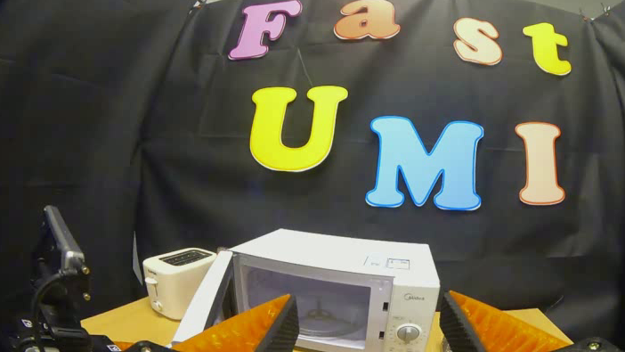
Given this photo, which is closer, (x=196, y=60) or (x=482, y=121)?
(x=482, y=121)

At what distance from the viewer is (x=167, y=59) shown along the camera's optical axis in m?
1.10

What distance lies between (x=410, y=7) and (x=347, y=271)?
3.369 feet

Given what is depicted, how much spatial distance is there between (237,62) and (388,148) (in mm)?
679

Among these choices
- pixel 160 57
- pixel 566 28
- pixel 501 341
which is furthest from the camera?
pixel 160 57

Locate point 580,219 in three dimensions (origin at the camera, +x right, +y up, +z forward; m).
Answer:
(0.830, -0.159, 0.586)

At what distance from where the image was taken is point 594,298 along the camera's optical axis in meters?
0.49

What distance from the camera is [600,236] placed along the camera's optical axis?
0.54m

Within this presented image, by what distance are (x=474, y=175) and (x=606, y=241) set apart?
0.56 m

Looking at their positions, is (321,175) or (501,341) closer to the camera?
(501,341)

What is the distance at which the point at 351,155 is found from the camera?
0.84 m

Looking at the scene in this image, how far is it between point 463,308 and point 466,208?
28.24 inches

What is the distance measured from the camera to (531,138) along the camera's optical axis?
2.247ft

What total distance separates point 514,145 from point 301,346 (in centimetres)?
84.3

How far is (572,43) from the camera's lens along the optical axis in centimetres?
64.1

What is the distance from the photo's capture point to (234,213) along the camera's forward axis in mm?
917

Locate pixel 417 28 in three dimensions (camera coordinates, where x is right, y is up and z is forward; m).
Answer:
(0.342, 0.600, 0.831)

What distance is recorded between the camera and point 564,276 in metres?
0.58

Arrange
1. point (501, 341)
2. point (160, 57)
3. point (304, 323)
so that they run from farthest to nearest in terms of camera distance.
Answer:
point (160, 57) > point (304, 323) > point (501, 341)

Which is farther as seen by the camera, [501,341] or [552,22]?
[552,22]

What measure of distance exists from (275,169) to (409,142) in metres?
0.42

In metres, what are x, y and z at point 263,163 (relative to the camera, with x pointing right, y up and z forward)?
(-0.160, 0.045, 0.904)

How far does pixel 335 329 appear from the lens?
50.1 centimetres
